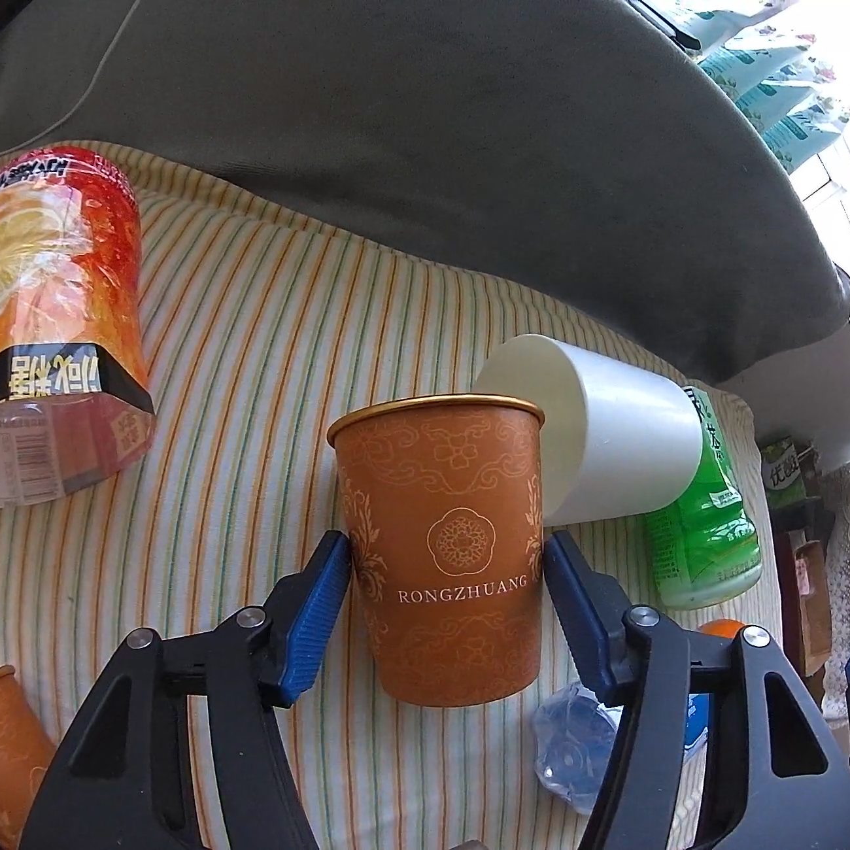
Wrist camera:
Does a 10 centimeters opening suffice to grasp the orange patterned paper cup across its width? Answer yes or no. yes
